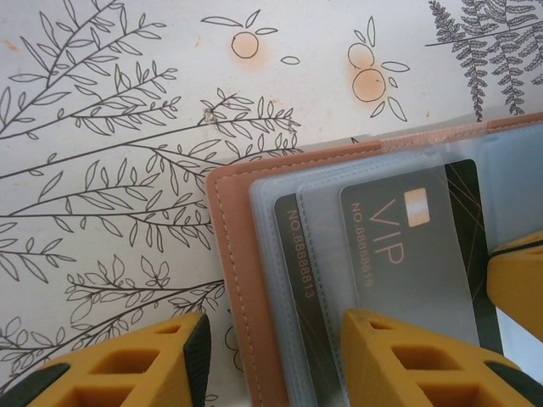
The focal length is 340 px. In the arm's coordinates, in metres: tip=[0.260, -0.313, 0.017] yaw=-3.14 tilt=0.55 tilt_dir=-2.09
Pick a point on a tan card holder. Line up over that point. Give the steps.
Tan card holder: at (231, 254)
Spot straight below the gripper: (273, 327)
Offset right in the image ~ -0.011 m
Offset up in the image ~ 0.021 m
Image right, in the arm's axes = (cos(yaw), sin(yaw)) = (cos(-3.14), sin(-3.14)) = (-1.000, -0.002)
Image up, in the arm's axes = (-sin(yaw), cos(yaw)) = (0.002, -1.000)
Move = offset right * image right + offset up * image up = -0.011 * (-1.000, -0.002) + 0.021 * (0.002, -1.000) = (0.011, -0.021) m
New position = tip + move = (0.260, -0.313) + (0.011, -0.021) = (0.271, -0.334) m
Length of the move = sqrt(0.011**2 + (-0.021)**2) = 0.024 m
Lined up before the move (within 0.02 m)? 0.024 >= 0.02, so no
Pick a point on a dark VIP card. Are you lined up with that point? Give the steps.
Dark VIP card: at (407, 247)
Spot straight below the gripper: (273, 327)
Offset right in the image ~ 0.042 m
Offset up in the image ~ 0.022 m
Image right, in the arm's axes = (cos(yaw), sin(yaw)) = (cos(-3.14), sin(-3.14)) = (-1.000, -0.002)
Image up, in the arm's axes = (-sin(yaw), cos(yaw)) = (0.002, -1.000)
Move = offset right * image right + offset up * image up = 0.042 * (-1.000, -0.002) + 0.022 * (0.002, -1.000) = (-0.042, -0.022) m
New position = tip + move = (0.260, -0.313) + (-0.042, -0.022) = (0.218, -0.335) m
Length of the move = sqrt((-0.042)**2 + (-0.022)**2) = 0.047 m
Lined up (within 0.02 m)? 0.047 >= 0.02, so no
